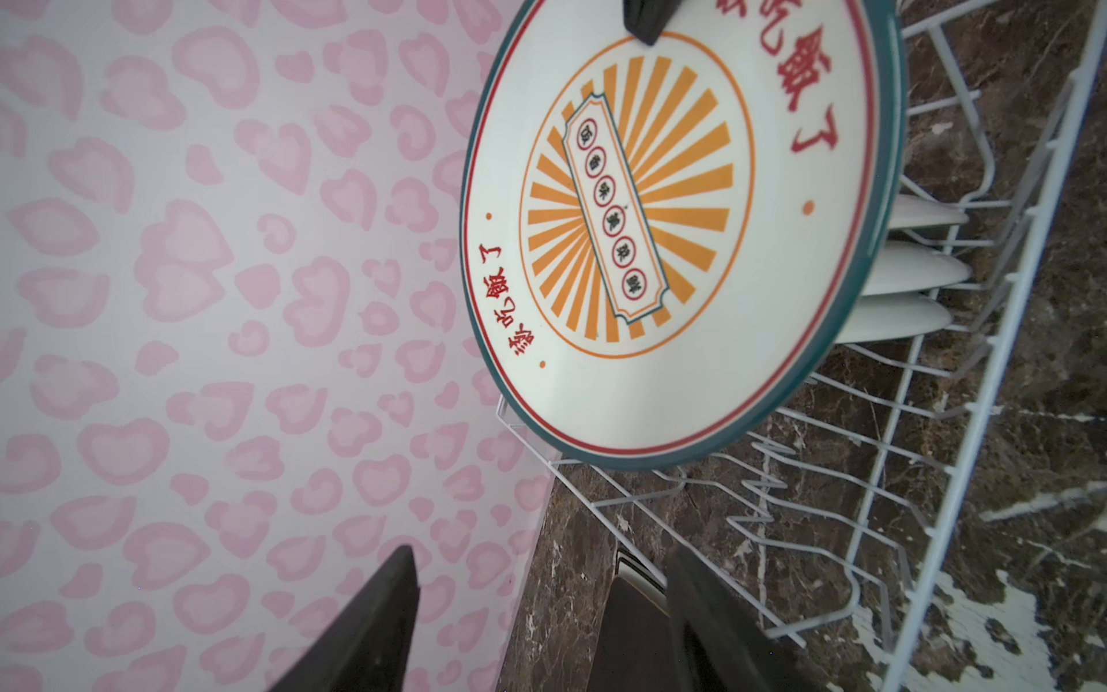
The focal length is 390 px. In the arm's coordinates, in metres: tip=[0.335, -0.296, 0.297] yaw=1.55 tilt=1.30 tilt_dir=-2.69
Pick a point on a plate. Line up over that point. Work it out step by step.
Plate: pixel (682, 176)
Spot straight below the gripper: (960, 587)
Error right in the image ≈ 0.044 m (measured parallel to the ground, though from here the point appears left of the landing spot)
Error up in the image ≈ 0.119 m
Image right, in the arm's axes = (cos(yaw), sin(yaw)) = (cos(1.55), sin(1.55)) = (0.021, 1.000)
Image up, in the arm's axes = (-sin(yaw), cos(yaw)) = (-1.000, 0.021)
Move = error right · image right + error up · image up = 0.044 · (0.021, 1.000) + 0.119 · (-1.000, 0.021) = (-0.118, 0.046) m
Target = tip + move = (0.335, -0.296) + (-0.118, 0.046) = (0.217, -0.250) m
Length of the move = √((-0.118)² + 0.046²) = 0.127 m
Lined up before moving (within 0.02 m)? 0.127 ≥ 0.02, so no
